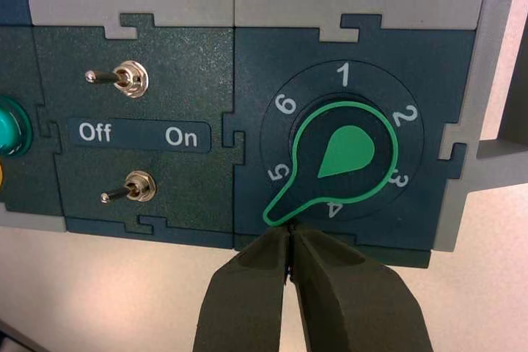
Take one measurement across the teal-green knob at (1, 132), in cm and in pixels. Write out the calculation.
True size ≈ 3.0 cm
Edge pixels: (1, 96), (1, 155)
Size in pixels = 155 - 96 = 59 px
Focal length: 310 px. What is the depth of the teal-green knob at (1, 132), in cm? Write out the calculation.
Distance = focal length * true size / size in pixels = 310 * 3.0 / 59 = 15.8 cm
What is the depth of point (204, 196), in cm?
15.9
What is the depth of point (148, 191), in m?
0.159
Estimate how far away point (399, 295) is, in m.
0.073
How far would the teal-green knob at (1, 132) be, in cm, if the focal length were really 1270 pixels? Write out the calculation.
Distance = focal length * true size / size in pixels = 1270 * 3.0 / 59 = 64.6 cm
